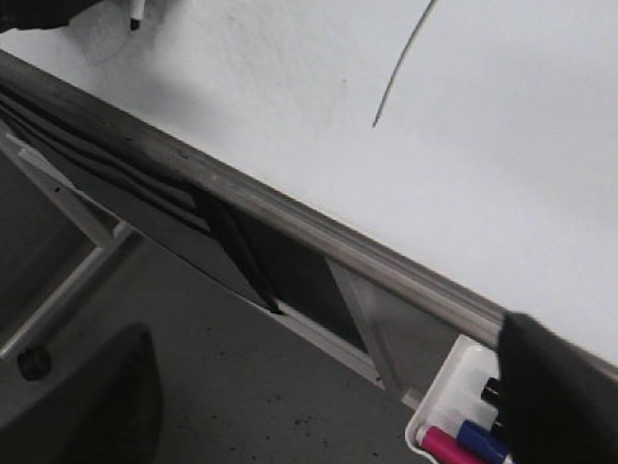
How far does the marker near x=473, y=438 sit to either side of the jaws?
A. right 9.4 centimetres
B. left 9.4 centimetres
A
Tell me whether the hand should shift up or down, as the wrist camera sees it, to point at the marker near x=473, y=438.
A. down
B. up
A
Tell me how far into the scene the marker near x=473, y=438 sits, measured from the camera.
A. 39.8 centimetres
B. 22.8 centimetres
A
